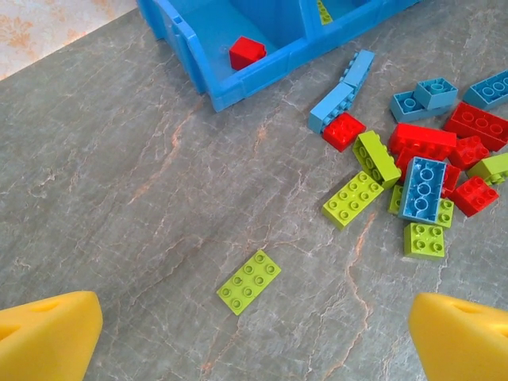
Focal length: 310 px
If I flick the green brick at <373, 155> sideways toward whichever left-or-right border of the image is farthest, does it go right or left?
(A) left
(B) right
-> (A)
With scissors working up from the picture's bottom, which of the yellow-green lego at <251, 279> or the long blue brick at <486, 94> do they reach first?
(A) the yellow-green lego
(B) the long blue brick
-> (A)
If grasping right here misses the long blue brick at <486, 94>, should the retry be further to the left or right in the camera view?
(A) left
(B) right
-> (B)
Is the list [the yellow-green lego at <251, 279>, the long blue brick at <486, 94>] already sorted by image x from smallest to largest, with x growing rightward?
(A) no
(B) yes
-> (B)
For the yellow-green lego at <251, 279> to have a smaller x coordinate than the green brick at <373, 155>, which way must the x-axis increase across the image: right or left?
(A) right
(B) left
-> (A)
